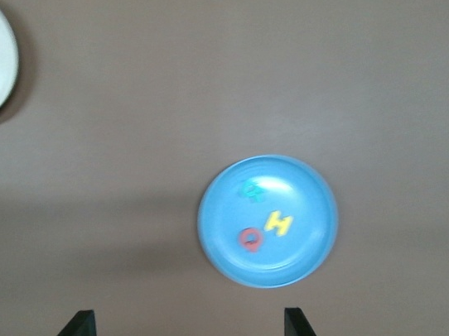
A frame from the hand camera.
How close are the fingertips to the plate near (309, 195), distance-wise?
0.35 meters, roughly.
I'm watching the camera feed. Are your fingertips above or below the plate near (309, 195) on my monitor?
The fingertips appear below the plate near (309, 195) in the photo.
